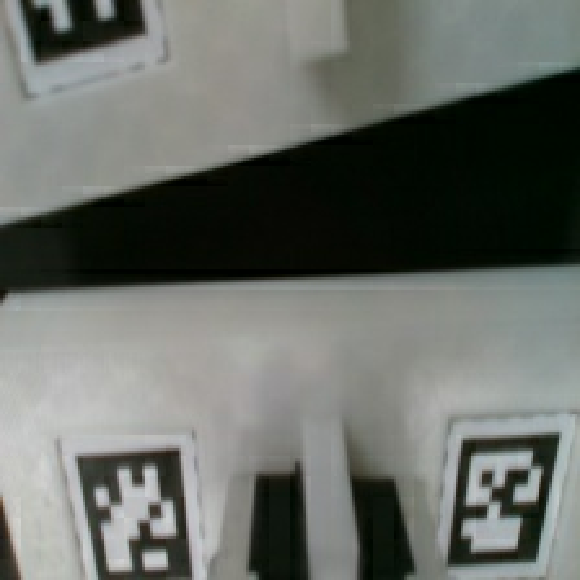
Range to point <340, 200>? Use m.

Approximately 0.090 meters

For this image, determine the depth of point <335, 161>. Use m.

Approximately 0.087 meters

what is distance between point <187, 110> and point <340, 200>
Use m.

Approximately 0.035 meters

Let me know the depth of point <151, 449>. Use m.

Approximately 0.076 meters

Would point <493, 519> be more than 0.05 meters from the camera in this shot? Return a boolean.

True

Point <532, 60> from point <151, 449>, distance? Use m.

Approximately 0.079 meters

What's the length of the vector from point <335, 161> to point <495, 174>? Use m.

Approximately 0.035 meters

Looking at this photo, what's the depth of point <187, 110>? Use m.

Approximately 0.072 meters

